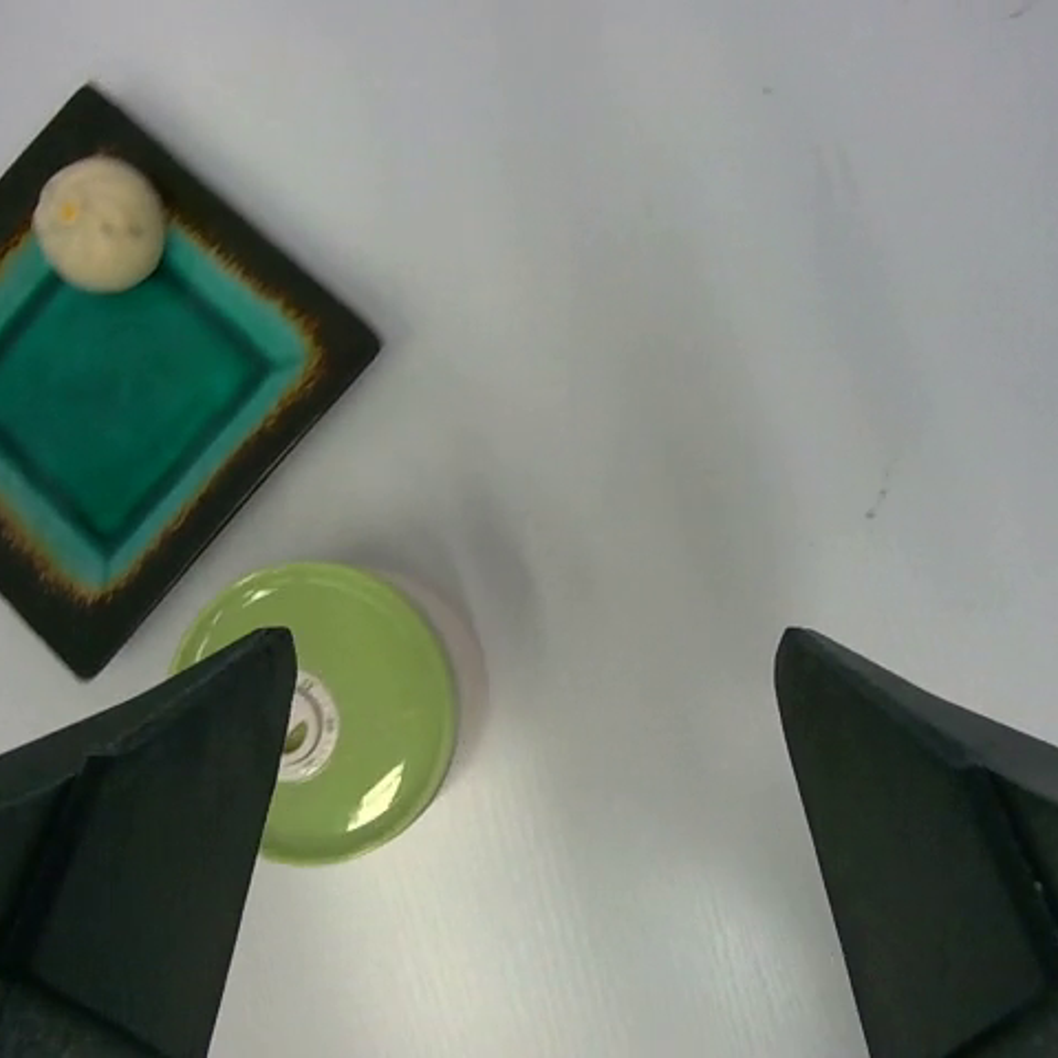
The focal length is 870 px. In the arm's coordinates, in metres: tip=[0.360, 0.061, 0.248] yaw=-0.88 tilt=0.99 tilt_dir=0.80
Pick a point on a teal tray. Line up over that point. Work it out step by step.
Teal tray: at (76, 430)
Going straight down, the gripper lands at: (626, 638)
Error right in the image ≈ -0.263 m
Error up in the image ≈ 0.099 m
Image right, in the arm's axes = (cos(yaw), sin(yaw)) = (cos(-0.88), sin(-0.88)) = (0.637, -0.771)
Image up, in the arm's axes = (-sin(yaw), cos(yaw)) = (0.771, 0.637)
Move = error right · image right + error up · image up = -0.263 · (0.637, -0.771) + 0.099 · (0.771, 0.637) = (-0.091, 0.266) m
Target = tip + move = (0.360, 0.061) + (-0.091, 0.266) = (0.269, 0.327) m
Length of the move = √((-0.091)² + 0.266²) = 0.281 m
Lined up before moving (within 0.02 m)? 0.281 ≥ 0.02, so no
